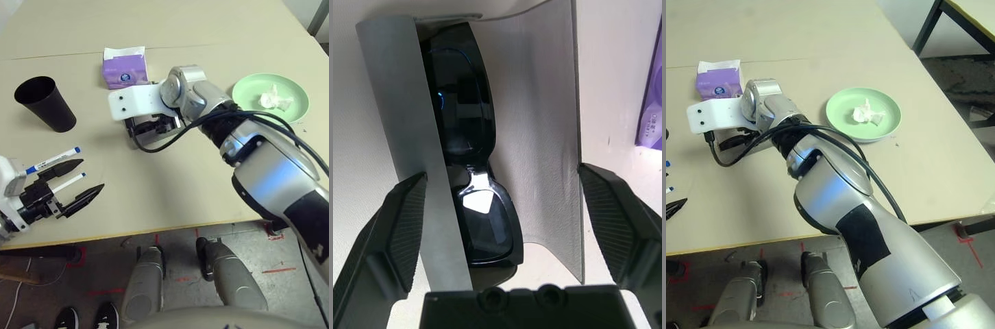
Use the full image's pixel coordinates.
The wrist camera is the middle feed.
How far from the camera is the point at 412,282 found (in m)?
0.10

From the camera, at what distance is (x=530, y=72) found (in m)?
0.15

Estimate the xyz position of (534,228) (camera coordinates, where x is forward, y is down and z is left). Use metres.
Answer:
(0.191, 0.045, -0.026)

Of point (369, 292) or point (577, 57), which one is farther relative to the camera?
point (577, 57)

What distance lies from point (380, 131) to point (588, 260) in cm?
21.0

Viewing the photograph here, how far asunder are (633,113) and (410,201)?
205 mm

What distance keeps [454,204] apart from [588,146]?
126 millimetres

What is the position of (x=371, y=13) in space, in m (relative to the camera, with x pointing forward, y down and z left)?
(0.124, -0.072, 0.060)

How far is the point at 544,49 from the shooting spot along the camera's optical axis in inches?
5.46

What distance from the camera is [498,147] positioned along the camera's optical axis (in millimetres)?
173

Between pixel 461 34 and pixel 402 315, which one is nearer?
pixel 461 34

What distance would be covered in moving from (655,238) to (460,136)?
3.44 inches

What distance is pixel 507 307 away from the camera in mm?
63

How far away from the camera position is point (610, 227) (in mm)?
98

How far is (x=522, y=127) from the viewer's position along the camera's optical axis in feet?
0.56

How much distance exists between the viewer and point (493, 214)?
14.7 cm

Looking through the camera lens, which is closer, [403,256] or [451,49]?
[403,256]
